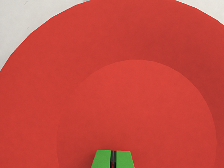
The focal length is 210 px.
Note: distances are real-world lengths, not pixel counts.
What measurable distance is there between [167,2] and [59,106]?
0.11 metres

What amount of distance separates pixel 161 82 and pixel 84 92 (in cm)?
5.9

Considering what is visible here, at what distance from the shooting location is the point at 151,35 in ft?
0.52

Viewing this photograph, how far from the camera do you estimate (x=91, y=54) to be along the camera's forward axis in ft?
0.50

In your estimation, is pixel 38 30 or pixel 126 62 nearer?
pixel 38 30

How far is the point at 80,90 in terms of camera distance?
0.15 meters

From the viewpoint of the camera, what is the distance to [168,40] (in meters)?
0.16

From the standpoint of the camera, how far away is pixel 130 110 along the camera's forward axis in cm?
15.5

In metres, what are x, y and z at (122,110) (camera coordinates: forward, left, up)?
(0.154, -0.008, -0.020)

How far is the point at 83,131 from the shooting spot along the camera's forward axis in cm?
14.8

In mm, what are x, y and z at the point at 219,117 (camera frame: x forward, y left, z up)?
(161, -83, -26)

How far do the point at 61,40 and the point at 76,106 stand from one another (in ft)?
0.16

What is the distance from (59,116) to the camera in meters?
0.15

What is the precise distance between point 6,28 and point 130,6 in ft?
0.31

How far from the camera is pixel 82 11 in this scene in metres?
0.14

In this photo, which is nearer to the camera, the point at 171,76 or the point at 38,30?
the point at 38,30

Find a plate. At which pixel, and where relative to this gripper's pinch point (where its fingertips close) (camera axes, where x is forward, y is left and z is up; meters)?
(116,88), offset (0.012, -0.002, 0.050)
